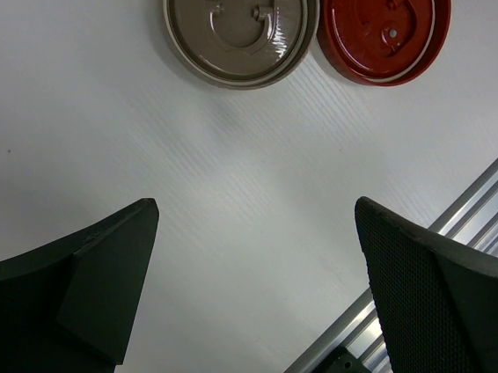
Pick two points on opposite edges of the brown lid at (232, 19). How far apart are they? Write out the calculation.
True span ≈ 11.1 cm
Endpoints: (164, 19), (317, 19)
Span in the image = 317 − 164 = 153 px
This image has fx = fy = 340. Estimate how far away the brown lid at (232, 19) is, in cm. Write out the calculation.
Distance from the camera = focal length × true span / span in the image = 340 × 11.1 / 153 = 24.7 cm
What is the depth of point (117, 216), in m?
0.119
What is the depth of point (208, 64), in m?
0.248
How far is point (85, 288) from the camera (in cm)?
8.9
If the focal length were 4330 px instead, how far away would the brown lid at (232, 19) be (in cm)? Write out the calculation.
Distance from the camera = focal length × true span / span in the image = 4330 × 11.1 / 153 = 314.1 cm
